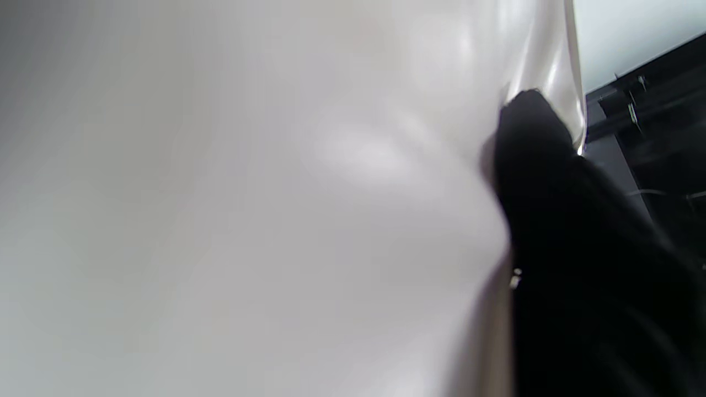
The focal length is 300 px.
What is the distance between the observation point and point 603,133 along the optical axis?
2.91 meters

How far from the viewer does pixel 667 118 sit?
2.64 metres

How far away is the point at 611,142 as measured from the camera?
2.86m

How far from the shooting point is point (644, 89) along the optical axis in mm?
2744

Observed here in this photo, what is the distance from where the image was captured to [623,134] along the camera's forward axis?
111.88 inches
